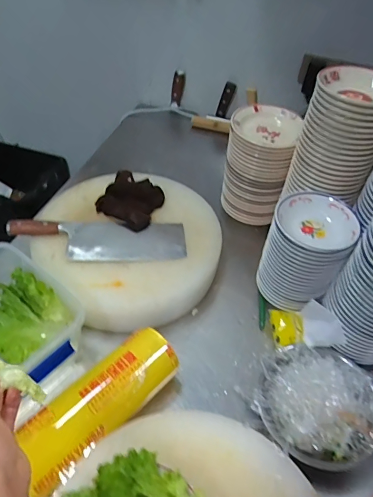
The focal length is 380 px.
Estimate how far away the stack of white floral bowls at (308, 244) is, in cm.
69.6
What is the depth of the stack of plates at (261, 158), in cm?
85.2
